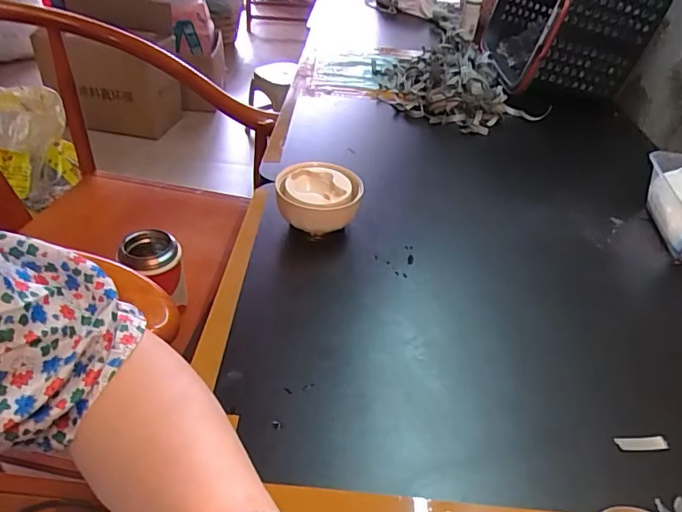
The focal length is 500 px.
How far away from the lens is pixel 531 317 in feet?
1.507

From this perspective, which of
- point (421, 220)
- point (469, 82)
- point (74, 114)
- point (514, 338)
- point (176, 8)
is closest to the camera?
point (514, 338)

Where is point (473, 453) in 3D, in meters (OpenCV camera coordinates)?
(0.093, 0.139, 0.353)

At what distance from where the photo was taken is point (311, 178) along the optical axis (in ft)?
1.831

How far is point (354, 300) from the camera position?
18.39 inches

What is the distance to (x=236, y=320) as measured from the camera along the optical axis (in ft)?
1.414

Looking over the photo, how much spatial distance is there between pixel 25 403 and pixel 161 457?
83mm

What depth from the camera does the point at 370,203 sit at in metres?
0.608

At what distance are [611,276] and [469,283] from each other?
153 mm

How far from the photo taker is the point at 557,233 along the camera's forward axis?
1.889 feet

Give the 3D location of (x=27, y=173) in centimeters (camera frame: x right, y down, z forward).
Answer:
(-99.3, -26.0, 158.5)

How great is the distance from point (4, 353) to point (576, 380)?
401 millimetres

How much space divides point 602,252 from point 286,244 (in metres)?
0.352

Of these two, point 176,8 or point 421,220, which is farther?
point 176,8

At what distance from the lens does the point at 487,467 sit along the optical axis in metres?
0.347

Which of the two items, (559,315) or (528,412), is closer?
(528,412)

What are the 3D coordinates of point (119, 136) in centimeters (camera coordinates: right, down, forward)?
(-95.9, -51.7, 216.9)

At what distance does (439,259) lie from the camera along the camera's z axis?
527mm

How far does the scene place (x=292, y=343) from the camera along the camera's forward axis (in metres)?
0.418

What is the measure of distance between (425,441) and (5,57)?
2.655 meters

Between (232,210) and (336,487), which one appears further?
(232,210)

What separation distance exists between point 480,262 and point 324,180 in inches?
7.49

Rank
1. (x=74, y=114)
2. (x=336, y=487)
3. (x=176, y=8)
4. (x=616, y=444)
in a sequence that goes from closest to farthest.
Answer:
(x=336, y=487) < (x=616, y=444) < (x=74, y=114) < (x=176, y=8)
